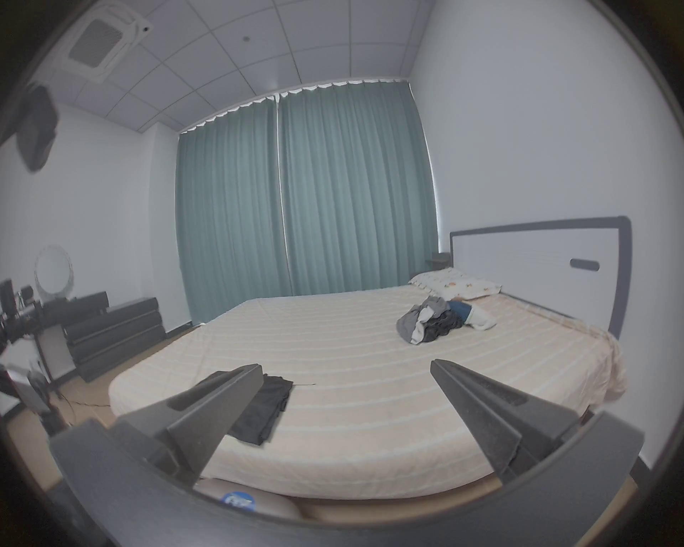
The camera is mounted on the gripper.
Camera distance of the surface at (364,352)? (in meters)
0.664 meters, roughly.
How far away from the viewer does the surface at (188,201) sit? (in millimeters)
It's 1935 millimeters away.
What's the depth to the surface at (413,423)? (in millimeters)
The camera is 328 millimeters from the surface at (413,423).
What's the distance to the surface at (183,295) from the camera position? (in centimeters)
Approximately 205.6 centimeters.
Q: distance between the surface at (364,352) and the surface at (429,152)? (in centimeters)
~213.2 centimeters
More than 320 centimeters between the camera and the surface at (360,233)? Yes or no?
no
